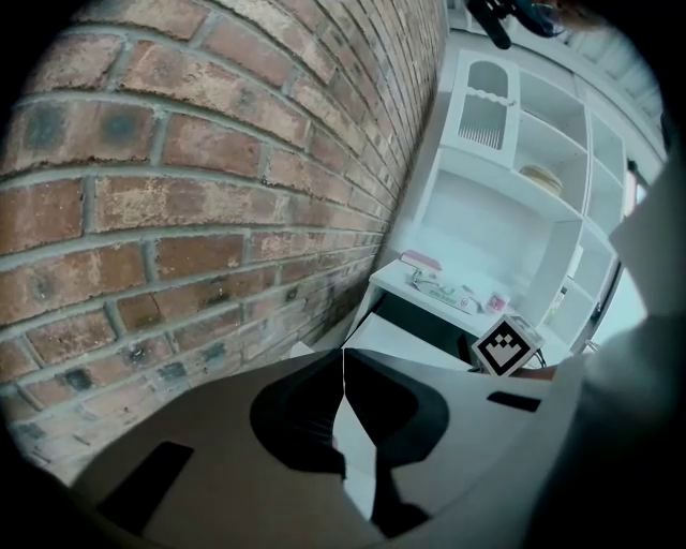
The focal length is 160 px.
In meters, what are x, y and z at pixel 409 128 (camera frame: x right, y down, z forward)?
(0.276, -0.589, 0.496)

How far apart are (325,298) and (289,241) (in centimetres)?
29.1

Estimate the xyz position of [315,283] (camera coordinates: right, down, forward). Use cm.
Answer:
(-7.0, 2.8, 42.8)

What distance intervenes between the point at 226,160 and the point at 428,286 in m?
0.426

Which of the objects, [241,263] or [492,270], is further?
[492,270]

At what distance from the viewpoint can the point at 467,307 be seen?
32.4cm

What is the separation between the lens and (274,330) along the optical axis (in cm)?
35.6

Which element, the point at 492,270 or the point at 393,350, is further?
the point at 492,270

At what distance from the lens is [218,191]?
139 mm

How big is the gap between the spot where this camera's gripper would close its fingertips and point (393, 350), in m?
0.390

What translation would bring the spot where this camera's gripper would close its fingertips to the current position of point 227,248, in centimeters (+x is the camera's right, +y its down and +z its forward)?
(-15.4, -8.5, 7.1)

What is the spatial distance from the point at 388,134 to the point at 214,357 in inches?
27.13

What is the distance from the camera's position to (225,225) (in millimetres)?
166

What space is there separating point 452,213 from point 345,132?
77.7 cm

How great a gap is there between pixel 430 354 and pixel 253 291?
0.455m

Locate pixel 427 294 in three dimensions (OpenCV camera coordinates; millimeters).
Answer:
(204, 51, 359)

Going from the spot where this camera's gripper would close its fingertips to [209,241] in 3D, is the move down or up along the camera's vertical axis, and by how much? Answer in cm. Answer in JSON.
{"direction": "up", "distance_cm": 9.0}

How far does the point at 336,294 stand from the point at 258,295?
1.172 feet

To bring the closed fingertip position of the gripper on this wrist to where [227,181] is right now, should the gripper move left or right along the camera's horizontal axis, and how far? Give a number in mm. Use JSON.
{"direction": "left", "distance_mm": 134}

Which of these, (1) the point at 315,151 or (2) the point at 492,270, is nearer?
(1) the point at 315,151

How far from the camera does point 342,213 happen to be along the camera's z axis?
0.384 metres

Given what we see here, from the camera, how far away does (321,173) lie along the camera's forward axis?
25.9cm

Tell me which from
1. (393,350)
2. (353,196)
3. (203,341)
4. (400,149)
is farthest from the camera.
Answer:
(400,149)

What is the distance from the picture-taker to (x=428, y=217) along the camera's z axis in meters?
0.815

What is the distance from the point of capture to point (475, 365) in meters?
0.354

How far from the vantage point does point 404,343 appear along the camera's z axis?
0.415m

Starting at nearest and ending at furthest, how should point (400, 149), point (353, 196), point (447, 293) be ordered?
point (447, 293), point (353, 196), point (400, 149)
